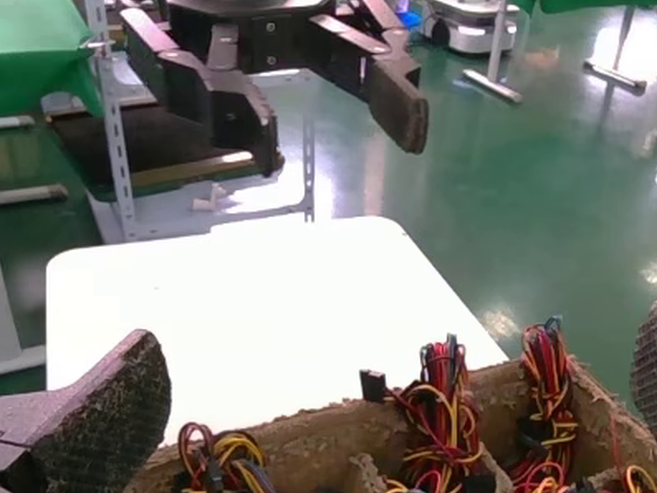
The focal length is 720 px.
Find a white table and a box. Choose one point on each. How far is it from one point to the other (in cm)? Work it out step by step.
White table: at (240, 303), depth ≈ 96.7 cm
Box: at (318, 439), depth ≈ 46.5 cm
Difference in the image plane ≈ 14.3 cm
Depth difference = 96.7 - 46.5 = 50.2 cm
Straight-line distance = sqrt(difference in the image plane^2 + depth difference^2) = sqrt(14.3^2 + 50.2^2) = 52.2 cm
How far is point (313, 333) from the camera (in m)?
0.92
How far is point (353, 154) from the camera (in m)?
2.92
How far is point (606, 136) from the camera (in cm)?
307.7
